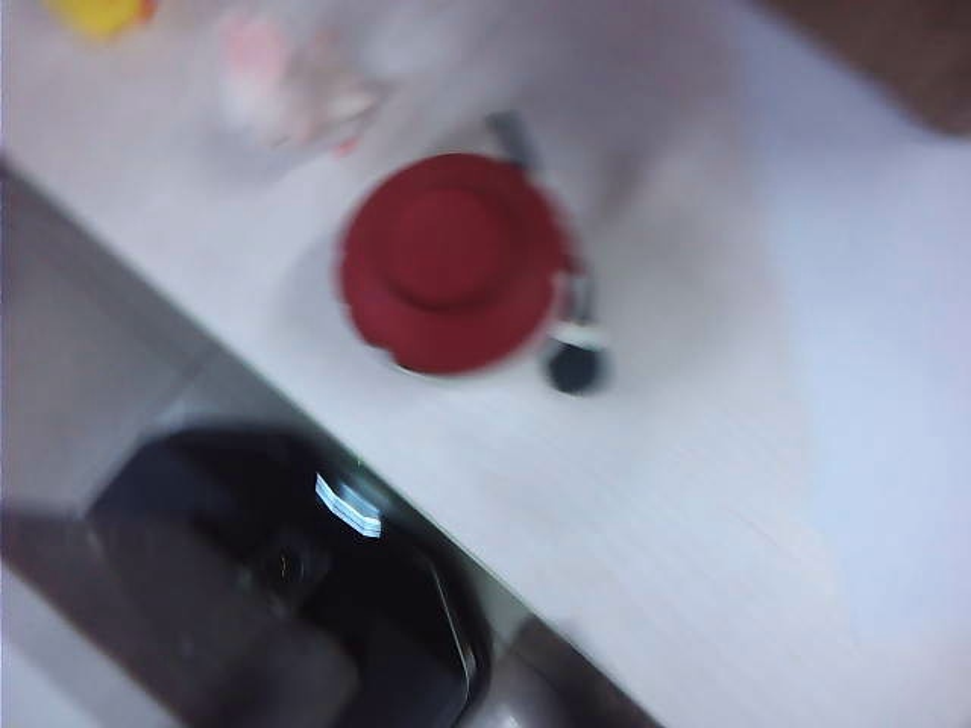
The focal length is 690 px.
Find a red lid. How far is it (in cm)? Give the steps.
Position in the image: (457, 246)
Edges: (350, 306), (554, 220)
Size in pixels = √((554 - 350)² + (306 - 220)²) = 221 px
True size ≈ 6.1 cm
Depth = focal length × true size / size in pixels = 690 × 6.1 / 221 = 19.0 cm
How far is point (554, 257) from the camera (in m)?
0.185
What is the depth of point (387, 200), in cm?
19.1
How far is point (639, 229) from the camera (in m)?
0.255
